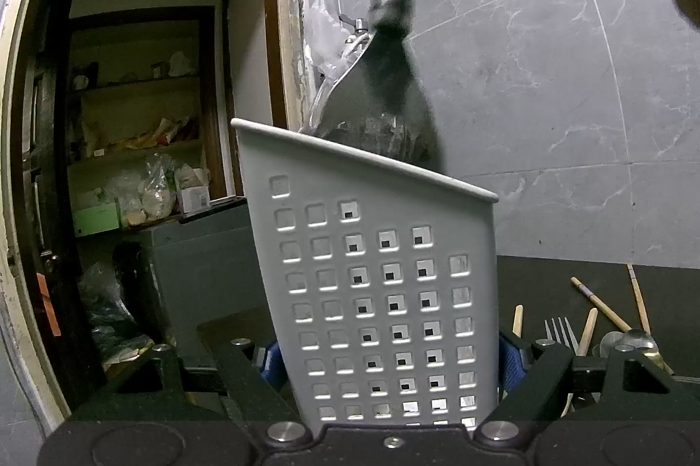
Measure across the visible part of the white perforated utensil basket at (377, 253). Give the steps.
Actual size ≈ 7.4 cm
Edge pixels: (262, 276), (495, 270)
Size in pixels = √((495 − 262)² + (276 − 270)²) = 233 px
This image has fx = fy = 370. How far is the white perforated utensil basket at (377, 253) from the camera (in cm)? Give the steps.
Depth = focal length × actual size / size in pixels = 370 × 7.4 / 233 = 11.8 cm
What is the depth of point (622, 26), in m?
0.364
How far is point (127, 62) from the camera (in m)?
1.403
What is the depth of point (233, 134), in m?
1.701
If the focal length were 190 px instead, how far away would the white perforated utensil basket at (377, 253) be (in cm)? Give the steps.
Depth = focal length × actual size / size in pixels = 190 × 7.4 / 233 = 6.0 cm
